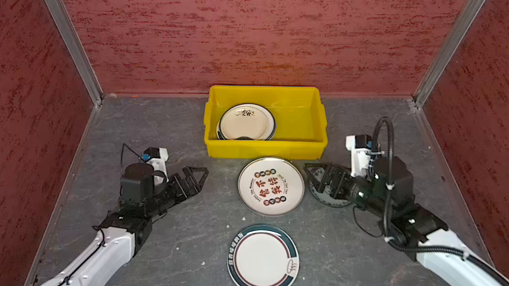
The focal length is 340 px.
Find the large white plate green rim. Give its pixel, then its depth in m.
(265, 262), 0.856 m
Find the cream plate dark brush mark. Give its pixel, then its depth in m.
(239, 121), 1.112 m
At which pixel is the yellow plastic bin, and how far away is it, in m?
(301, 120), 1.150 m
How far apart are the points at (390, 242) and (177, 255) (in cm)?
53.0
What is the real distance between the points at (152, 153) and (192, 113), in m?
0.43
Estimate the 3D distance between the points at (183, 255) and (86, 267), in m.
0.40
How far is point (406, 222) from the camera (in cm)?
59.3
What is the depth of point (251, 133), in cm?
107.9
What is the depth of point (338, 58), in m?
1.15
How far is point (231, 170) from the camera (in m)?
1.04
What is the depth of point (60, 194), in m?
1.04
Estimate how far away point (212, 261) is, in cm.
86.4
